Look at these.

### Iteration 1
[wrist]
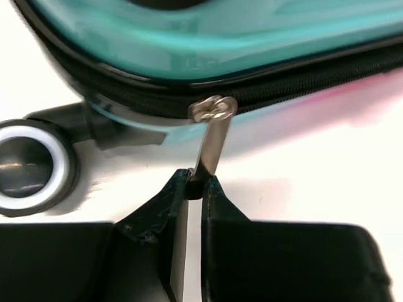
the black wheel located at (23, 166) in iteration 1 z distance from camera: 16.6 cm

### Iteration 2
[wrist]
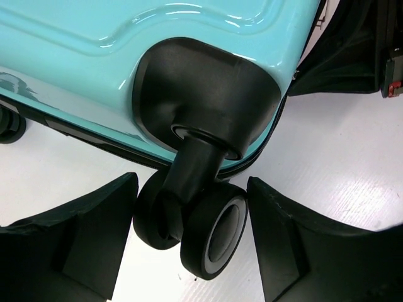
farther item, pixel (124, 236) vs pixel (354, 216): pixel (354, 216)
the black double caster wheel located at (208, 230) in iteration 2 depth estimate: 11.9 cm
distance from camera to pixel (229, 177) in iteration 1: 23.9 cm
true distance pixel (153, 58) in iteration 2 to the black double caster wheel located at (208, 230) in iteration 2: 8.7 cm
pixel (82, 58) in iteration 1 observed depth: 9.7 cm
